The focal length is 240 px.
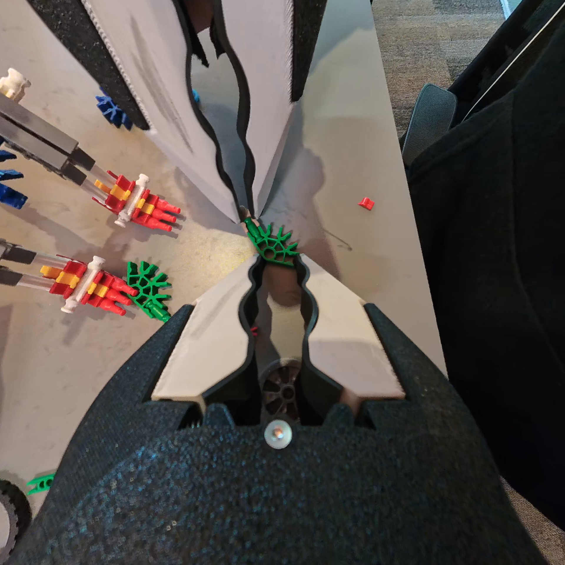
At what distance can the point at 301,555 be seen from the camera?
0.121 feet

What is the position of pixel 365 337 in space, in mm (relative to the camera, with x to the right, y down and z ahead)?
(28, 19, 80)

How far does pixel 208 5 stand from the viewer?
0.324 feet

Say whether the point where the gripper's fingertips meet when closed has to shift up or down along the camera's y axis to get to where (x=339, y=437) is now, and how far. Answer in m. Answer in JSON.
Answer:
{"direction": "down", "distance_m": 0.049}

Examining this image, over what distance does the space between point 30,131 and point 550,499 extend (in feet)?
1.09

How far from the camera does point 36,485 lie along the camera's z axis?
127mm

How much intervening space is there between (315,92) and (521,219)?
156mm

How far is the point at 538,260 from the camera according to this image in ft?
0.39

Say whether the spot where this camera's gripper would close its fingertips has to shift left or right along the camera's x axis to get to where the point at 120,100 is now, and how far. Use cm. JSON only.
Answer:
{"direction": "left", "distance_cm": 5.8}

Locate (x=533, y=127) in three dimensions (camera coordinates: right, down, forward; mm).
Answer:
(131, -81, 124)

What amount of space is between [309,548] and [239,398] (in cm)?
3.9

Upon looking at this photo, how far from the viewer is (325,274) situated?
113 millimetres

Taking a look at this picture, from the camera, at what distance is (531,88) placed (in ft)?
0.41

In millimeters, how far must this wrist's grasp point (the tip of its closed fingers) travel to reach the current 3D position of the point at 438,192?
128

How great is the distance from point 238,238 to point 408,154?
1.853 ft

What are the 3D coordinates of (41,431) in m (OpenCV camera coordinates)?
(-0.135, 0.083, 0.133)

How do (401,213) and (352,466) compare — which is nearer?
(352,466)

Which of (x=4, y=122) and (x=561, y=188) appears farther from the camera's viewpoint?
(x=561, y=188)

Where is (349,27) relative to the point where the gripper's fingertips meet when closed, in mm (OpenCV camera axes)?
(52, -183, 33)

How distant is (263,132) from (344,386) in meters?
0.11

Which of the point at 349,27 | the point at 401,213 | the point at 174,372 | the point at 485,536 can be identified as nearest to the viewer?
the point at 485,536

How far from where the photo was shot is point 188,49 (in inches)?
3.14

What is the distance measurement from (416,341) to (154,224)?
17.9cm

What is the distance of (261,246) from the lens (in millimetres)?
155

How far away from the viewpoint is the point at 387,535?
3.9 centimetres

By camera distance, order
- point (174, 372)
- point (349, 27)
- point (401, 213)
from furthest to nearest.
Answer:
point (349, 27) → point (401, 213) → point (174, 372)

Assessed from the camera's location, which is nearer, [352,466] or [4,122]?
[352,466]
